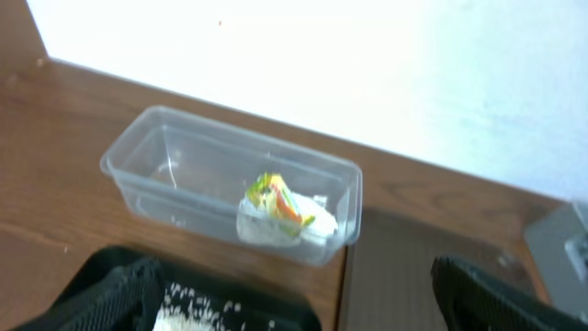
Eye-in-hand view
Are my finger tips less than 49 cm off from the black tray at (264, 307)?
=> yes
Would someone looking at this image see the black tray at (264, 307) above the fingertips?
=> no
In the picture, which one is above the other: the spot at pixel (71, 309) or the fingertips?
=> the fingertips
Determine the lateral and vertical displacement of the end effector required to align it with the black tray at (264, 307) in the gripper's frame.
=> left by 3.8 cm / down by 23.5 cm
